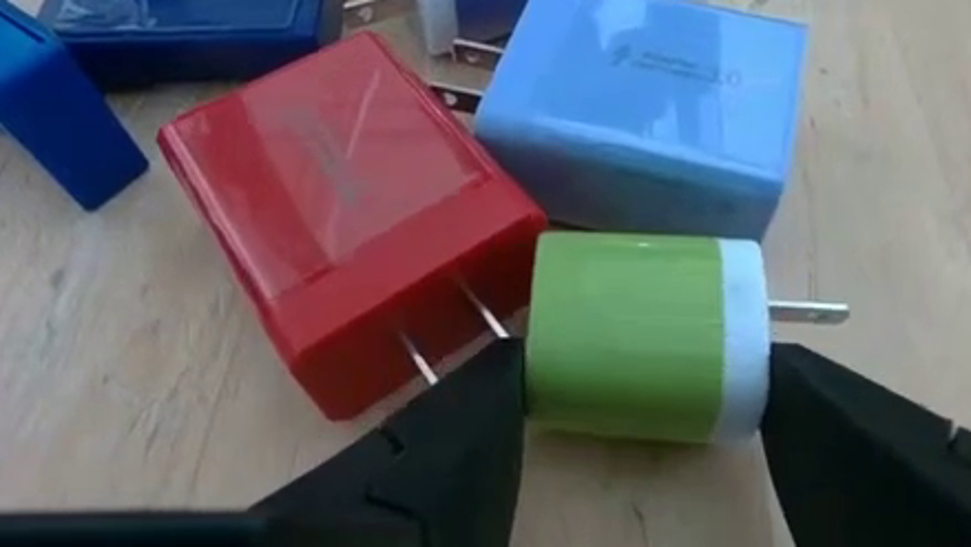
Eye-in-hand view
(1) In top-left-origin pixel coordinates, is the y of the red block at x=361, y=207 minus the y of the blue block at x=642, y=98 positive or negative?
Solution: positive
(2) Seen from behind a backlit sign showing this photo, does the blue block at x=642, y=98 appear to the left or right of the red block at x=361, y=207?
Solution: left
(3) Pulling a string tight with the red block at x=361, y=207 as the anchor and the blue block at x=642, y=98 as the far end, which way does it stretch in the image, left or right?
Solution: right
